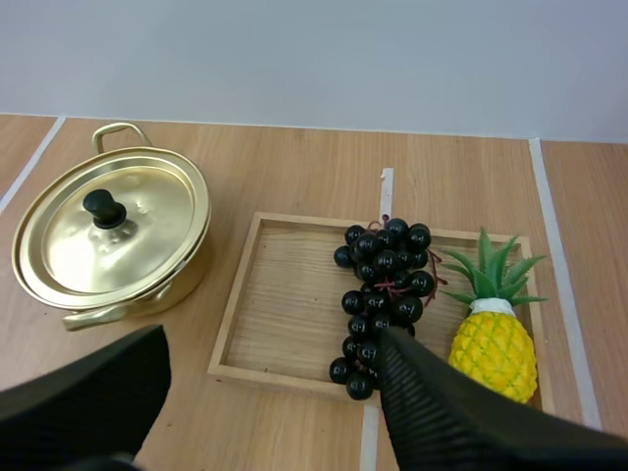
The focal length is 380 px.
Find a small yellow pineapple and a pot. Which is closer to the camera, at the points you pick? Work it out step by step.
Small yellow pineapple: at (492, 347), depth ≈ 25.8 cm
Pot: at (110, 244), depth ≈ 31.6 cm
Comparison: 25.8 < 31.6
Closer to the camera: small yellow pineapple
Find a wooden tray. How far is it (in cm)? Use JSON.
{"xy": [282, 334], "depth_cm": 33.4}
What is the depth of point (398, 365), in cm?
9.7
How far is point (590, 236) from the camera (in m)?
0.367
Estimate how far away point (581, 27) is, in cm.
32.7
